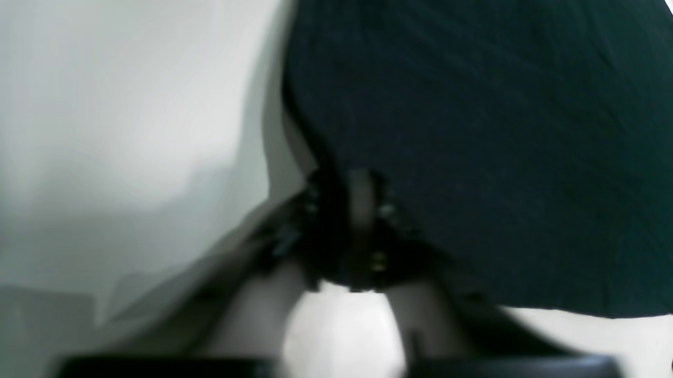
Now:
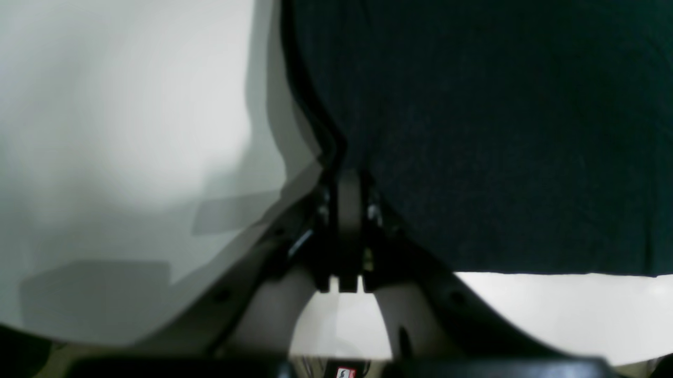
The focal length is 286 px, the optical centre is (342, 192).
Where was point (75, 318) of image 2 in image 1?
out of view
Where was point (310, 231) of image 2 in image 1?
on the gripper
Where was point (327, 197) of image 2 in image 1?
on the gripper
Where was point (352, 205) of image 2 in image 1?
on the gripper
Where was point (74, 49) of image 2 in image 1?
out of view
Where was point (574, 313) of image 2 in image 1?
out of view
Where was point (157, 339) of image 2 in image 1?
on the gripper
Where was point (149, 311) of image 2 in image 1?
out of view
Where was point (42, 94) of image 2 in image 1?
out of view
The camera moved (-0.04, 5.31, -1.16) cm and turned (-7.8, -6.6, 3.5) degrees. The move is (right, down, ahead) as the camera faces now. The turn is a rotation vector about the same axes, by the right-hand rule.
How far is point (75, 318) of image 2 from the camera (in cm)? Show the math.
In image 1: out of view, so can't triangulate
Estimated depth ≈ 10.6 cm
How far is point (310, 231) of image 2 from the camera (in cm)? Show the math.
In image 1: it moves with the camera, so can't triangulate
Estimated depth ≈ 8.7 cm
